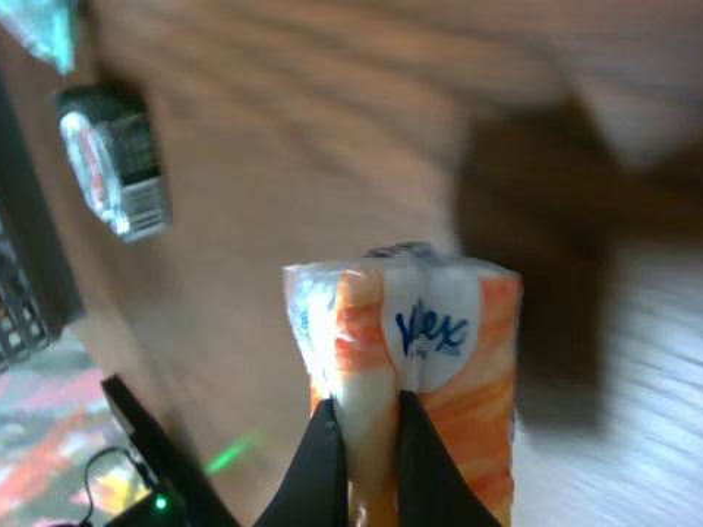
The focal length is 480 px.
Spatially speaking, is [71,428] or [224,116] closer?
[224,116]

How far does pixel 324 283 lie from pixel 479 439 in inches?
1.84

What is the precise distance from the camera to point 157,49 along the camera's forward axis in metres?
0.195

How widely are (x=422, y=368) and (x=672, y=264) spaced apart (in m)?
0.049

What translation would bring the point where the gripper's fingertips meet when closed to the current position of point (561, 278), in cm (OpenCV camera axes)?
(4.5, -3.1, 0.8)

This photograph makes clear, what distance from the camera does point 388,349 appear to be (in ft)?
0.275

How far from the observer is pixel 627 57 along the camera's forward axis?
0.078 m

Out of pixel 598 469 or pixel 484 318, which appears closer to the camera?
pixel 484 318

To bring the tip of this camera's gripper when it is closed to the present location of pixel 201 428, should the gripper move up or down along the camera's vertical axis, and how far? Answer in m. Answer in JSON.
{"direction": "down", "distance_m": 0.101}

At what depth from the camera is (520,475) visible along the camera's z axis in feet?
0.447

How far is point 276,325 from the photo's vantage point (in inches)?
8.40

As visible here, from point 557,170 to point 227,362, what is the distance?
0.231 m

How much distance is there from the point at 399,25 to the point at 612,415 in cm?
10.1

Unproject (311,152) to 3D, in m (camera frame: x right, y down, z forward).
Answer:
(-0.013, -0.035, 0.149)

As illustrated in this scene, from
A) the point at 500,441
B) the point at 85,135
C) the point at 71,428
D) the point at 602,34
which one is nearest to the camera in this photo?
the point at 602,34

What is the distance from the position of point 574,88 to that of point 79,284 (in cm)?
57.9

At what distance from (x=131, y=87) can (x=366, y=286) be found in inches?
8.04

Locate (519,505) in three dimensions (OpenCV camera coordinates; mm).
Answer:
(50, 73, 142)

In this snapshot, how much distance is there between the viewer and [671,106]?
0.250 ft

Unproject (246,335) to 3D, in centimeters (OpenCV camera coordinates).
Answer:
(-5.4, 3.7, 24.4)

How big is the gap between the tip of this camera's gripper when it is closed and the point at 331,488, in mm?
35

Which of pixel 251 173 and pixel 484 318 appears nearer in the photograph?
pixel 484 318

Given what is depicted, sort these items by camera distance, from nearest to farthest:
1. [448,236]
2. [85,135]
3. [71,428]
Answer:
[448,236], [85,135], [71,428]

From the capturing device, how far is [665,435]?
9.9 cm

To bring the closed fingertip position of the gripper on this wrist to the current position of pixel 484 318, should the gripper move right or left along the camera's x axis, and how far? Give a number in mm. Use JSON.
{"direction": "right", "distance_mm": 25}

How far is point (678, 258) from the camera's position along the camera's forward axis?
0.084 metres

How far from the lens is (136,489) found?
20.69 inches
